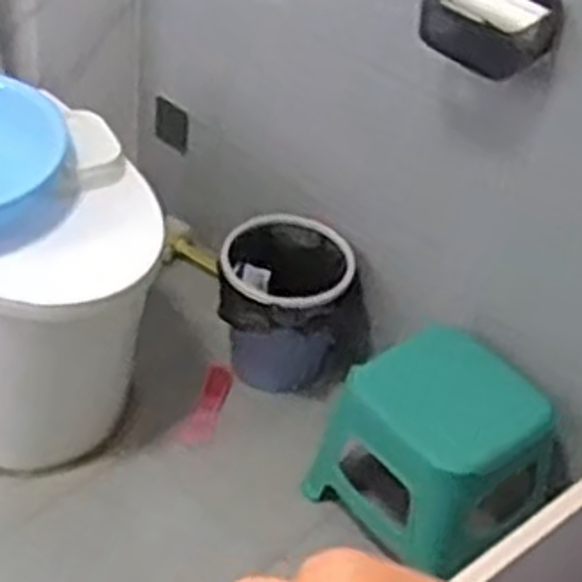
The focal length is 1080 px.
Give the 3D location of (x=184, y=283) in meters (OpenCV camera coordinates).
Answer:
(-0.183, -0.013, 1.843)

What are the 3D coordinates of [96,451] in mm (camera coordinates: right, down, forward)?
(-289, 238, 1588)

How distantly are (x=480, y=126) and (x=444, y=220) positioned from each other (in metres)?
0.14

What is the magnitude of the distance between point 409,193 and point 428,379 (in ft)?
0.85

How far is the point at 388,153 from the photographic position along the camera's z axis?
1.52m

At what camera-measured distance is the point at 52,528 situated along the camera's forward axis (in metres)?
1.47

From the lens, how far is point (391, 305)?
1.63 m

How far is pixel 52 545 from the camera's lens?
144.9cm

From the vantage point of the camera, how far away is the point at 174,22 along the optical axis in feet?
5.72

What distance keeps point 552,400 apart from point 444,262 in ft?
0.79

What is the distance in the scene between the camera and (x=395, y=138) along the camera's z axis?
1.50 m

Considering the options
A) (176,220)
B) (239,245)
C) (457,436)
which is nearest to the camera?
(457,436)

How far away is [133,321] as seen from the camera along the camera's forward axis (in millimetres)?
1527

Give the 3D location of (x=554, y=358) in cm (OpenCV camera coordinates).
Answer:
(35.9, 9.1, 150.5)

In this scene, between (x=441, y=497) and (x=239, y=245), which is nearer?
(x=441, y=497)

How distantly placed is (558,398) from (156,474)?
0.58m

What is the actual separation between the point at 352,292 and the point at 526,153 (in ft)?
1.28

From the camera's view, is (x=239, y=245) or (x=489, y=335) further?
(x=239, y=245)

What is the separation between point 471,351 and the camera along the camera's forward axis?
59.33 inches

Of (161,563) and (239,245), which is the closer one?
(161,563)

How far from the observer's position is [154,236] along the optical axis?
1.42 meters

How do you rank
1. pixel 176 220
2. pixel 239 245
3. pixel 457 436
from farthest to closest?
pixel 176 220, pixel 239 245, pixel 457 436

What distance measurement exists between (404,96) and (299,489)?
22.89 inches
